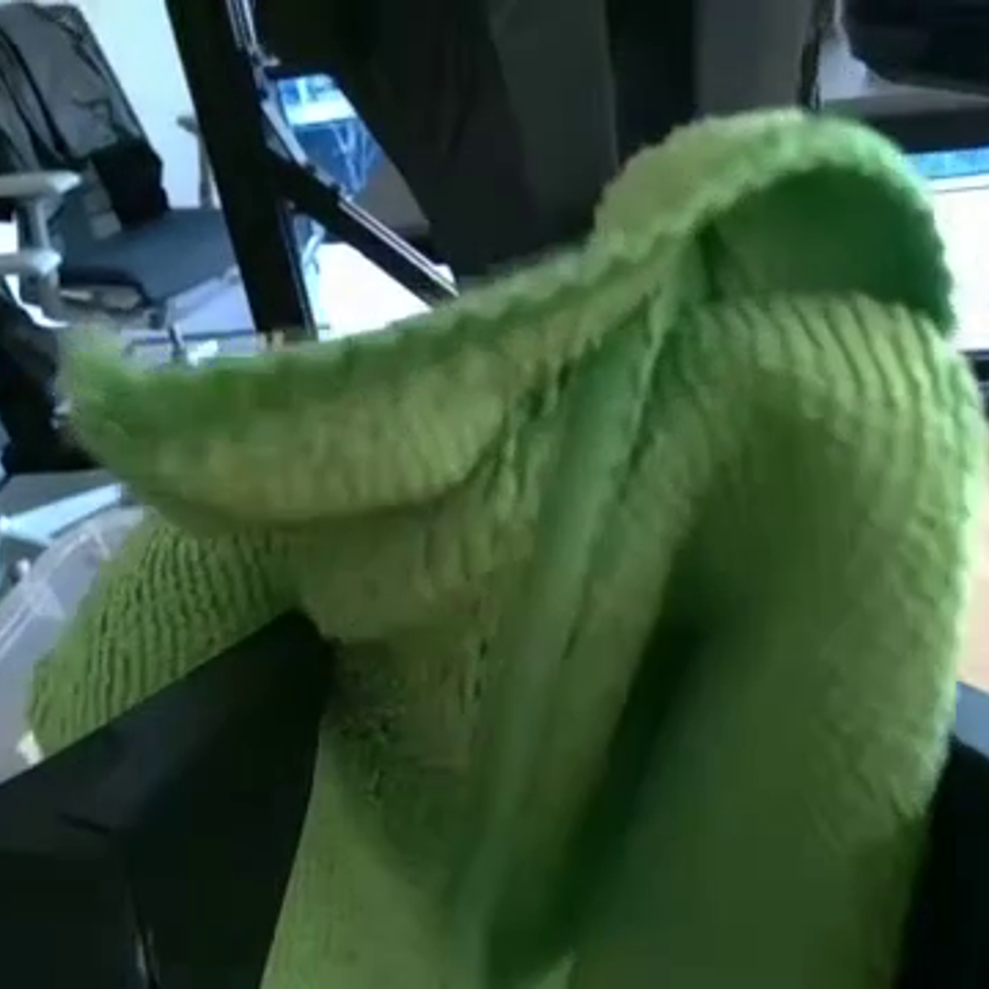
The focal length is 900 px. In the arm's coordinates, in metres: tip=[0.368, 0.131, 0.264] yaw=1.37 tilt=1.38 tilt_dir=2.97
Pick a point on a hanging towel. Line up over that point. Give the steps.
Hanging towel: at (674, 550)
Spot straight below the gripper: (554, 648)
Gap right in the image ≈ 0.011 m
Gap up in the image ≈ -0.021 m (as if seen from straight overhead; perspective puts the point's pixel above the landing spot)
Image right, in the arm's axes = (cos(yaw), sin(yaw)) = (cos(1.37), sin(1.37)) = (0.199, 0.980)
Image up, in the arm's axes = (-sin(yaw), cos(yaw)) = (-0.980, 0.199)
Move = gap right × image right + gap up × image up = 0.011 × (0.199, 0.980) + (-0.021) × (-0.980, 0.199) = (0.023, 0.007) m
Goal = tip + move = (0.368, 0.131) + (0.023, 0.007) = (0.391, 0.138) m
Distance to move = √(0.023² + 0.007²) = 0.024 m
Lined up to begin with (within 0.02 m)? 0.024 ≥ 0.02, so no
